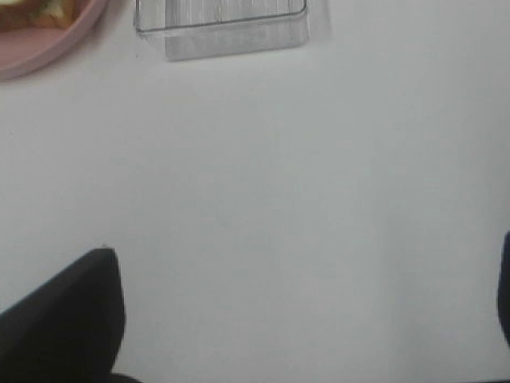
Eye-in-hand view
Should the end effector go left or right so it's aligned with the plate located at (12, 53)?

Left.

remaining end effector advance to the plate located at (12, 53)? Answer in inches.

Still 14.3in.

